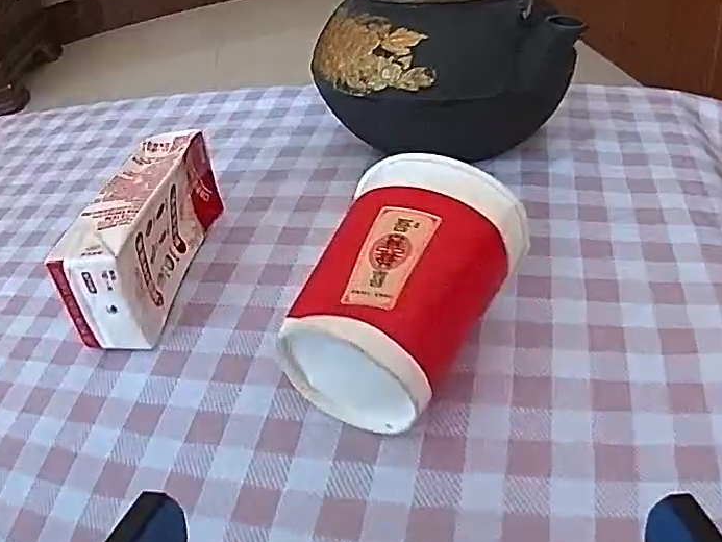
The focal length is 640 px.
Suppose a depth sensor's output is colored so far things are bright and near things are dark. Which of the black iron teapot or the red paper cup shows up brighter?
The black iron teapot.
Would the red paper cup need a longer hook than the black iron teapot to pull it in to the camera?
No.
